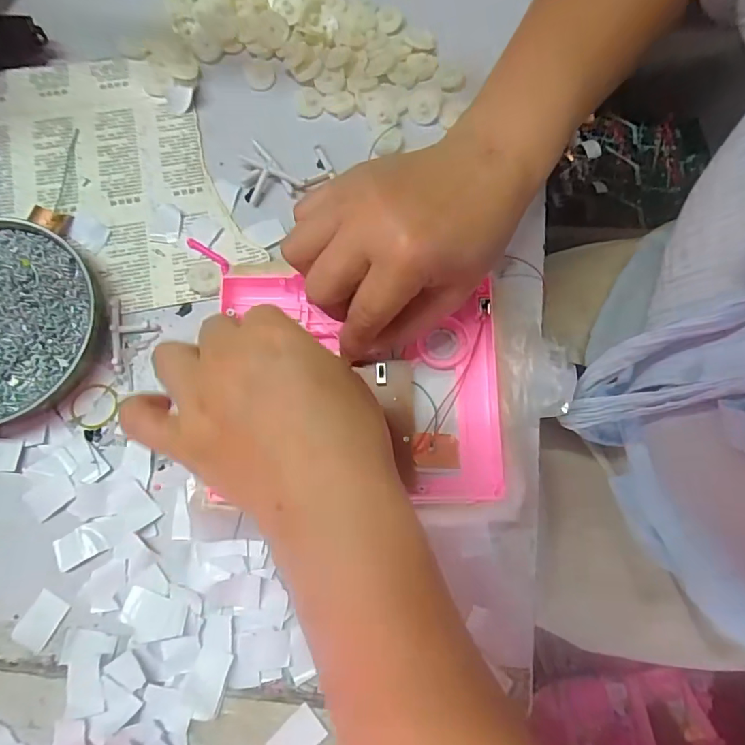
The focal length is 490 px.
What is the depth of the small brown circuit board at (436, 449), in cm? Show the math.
Edge pixels: (412, 451), (459, 451)
Physical size ≈ 2.7 cm
Size in the image = 459 - 412 = 47 px
Distance from the camera = focal length × physical size / size in the image = 490 × 2.7 / 47 = 28.1 cm
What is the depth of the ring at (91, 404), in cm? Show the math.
Edge pixels: (69, 407), (118, 407)
Physical size ≈ 3.1 cm
Size in the image = 118 - 69 = 49 px
Distance from the camera = focal length × physical size / size in the image = 490 × 3.1 / 49 = 31.0 cm
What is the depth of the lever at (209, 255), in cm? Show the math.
Edge pixels: (187, 238), (229, 271)
Physical size ≈ 3.7 cm
Size in the image = √((229 - 187)² + (271 - 238)²) = 53 px
Distance from the camera = focal length × physical size / size in the image = 490 × 3.7 / 53 = 34.2 cm
